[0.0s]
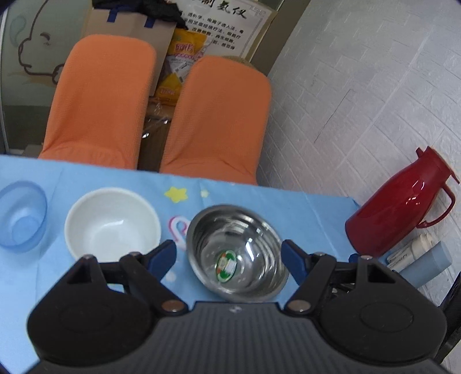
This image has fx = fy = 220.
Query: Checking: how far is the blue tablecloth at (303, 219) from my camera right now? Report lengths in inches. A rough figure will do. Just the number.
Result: 17
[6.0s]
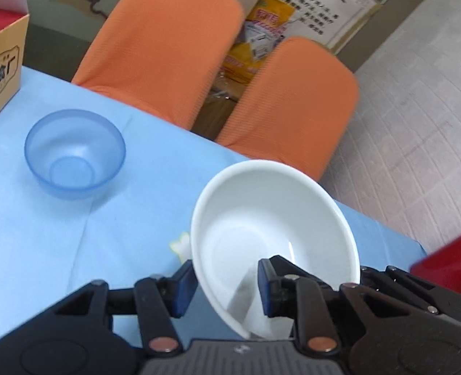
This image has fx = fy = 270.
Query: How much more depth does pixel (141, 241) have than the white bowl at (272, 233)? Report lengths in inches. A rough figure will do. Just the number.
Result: 2
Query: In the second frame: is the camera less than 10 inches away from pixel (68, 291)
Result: Yes.
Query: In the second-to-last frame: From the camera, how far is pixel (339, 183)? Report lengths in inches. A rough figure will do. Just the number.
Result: 26
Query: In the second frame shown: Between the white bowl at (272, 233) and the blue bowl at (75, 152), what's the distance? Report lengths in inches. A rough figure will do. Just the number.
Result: 9
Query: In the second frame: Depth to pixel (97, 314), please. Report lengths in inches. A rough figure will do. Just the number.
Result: 3
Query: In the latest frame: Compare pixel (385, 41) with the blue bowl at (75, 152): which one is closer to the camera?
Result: blue bowl at (75, 152)
